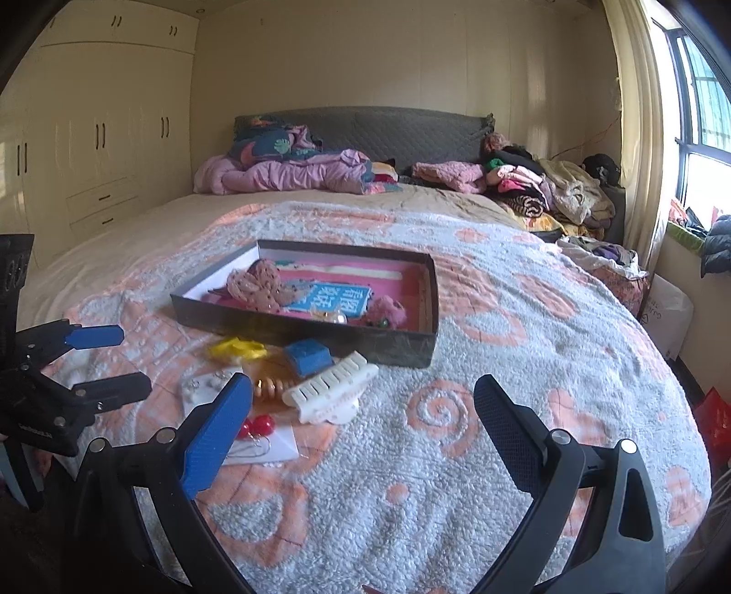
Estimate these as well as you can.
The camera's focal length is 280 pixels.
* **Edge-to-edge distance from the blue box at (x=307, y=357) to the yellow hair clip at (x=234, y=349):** 1.9 cm
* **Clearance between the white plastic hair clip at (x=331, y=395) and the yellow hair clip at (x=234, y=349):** 5.2 cm
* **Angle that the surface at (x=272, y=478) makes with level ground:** 0 deg
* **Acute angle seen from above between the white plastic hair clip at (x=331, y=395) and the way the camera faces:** 51 deg
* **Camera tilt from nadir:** 60 deg
